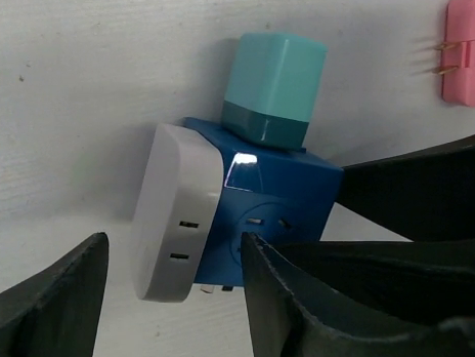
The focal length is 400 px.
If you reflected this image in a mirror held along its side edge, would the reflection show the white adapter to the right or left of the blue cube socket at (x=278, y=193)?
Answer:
Right
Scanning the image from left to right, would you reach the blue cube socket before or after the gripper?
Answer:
After
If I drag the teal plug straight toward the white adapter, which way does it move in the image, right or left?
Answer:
Left
